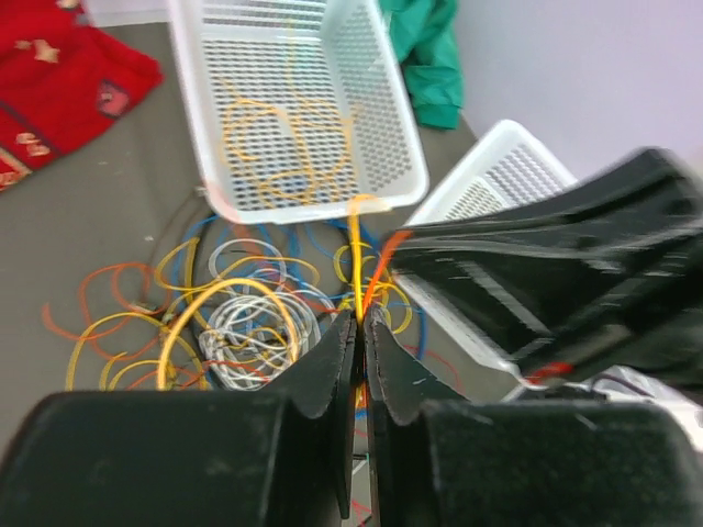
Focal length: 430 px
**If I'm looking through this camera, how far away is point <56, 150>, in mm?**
About 461 mm from the camera.

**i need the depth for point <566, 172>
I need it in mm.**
That's 680 mm.

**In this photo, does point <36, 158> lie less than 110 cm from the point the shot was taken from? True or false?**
true

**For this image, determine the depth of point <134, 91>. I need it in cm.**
Around 52.6 cm.

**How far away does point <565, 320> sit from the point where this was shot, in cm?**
The camera is 18.0 cm from point <565, 320>.

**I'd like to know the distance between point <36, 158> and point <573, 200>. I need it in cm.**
About 51.0 cm apart.

